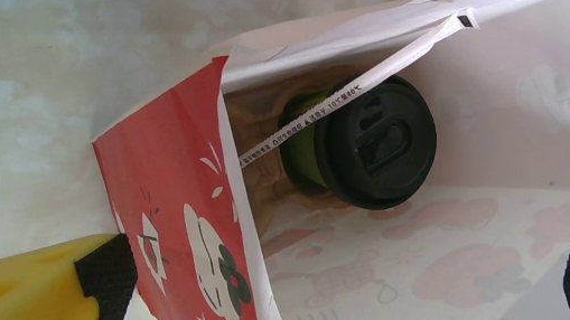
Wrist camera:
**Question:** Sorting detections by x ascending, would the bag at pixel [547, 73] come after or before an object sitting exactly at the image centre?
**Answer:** After

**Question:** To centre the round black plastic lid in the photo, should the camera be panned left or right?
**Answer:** Right

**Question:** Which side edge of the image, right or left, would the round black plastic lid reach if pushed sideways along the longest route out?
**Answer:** Left

